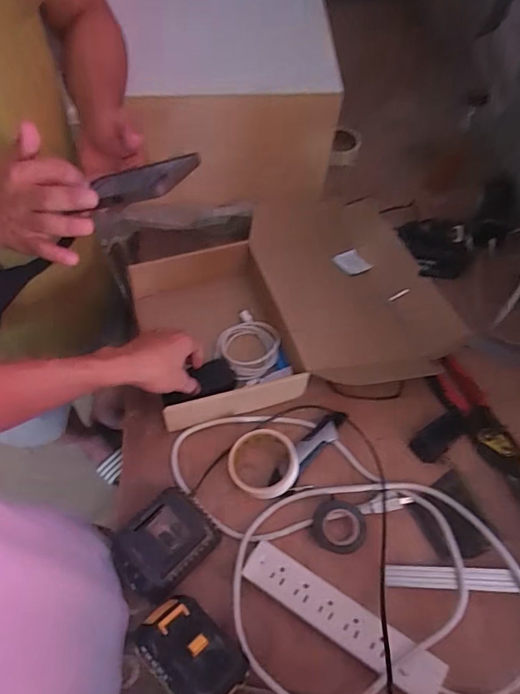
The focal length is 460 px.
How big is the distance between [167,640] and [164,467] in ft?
0.767

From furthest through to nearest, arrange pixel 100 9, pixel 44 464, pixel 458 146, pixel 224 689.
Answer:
pixel 44 464 > pixel 458 146 > pixel 100 9 > pixel 224 689

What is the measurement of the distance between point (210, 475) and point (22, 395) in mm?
266

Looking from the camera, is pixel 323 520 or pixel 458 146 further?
pixel 458 146

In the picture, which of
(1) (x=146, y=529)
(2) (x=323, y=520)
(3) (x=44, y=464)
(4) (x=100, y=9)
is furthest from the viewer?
(3) (x=44, y=464)

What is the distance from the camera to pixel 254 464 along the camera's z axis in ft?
2.034

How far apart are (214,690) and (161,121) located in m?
0.793

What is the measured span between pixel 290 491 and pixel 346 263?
16.73 inches

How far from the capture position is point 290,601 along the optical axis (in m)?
0.508

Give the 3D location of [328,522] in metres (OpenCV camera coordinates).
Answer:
(0.086, 0.229, 0.580)

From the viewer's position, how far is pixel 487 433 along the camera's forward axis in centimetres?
65.5

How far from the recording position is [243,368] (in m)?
0.689

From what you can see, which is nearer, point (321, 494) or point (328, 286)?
point (321, 494)

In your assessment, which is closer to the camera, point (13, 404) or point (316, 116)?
point (13, 404)

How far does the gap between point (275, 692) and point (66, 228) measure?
0.524m

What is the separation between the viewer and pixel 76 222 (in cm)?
45.0

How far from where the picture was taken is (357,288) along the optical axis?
2.753ft

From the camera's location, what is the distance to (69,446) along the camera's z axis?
4.483ft

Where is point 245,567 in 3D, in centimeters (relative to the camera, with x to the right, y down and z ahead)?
(-1.9, 26.5, 52.1)

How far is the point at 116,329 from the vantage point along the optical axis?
779 millimetres

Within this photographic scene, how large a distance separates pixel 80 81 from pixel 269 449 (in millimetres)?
654

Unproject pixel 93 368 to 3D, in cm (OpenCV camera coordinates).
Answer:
(-18.6, 2.5, 48.5)

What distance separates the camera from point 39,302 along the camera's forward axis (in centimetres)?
71.0
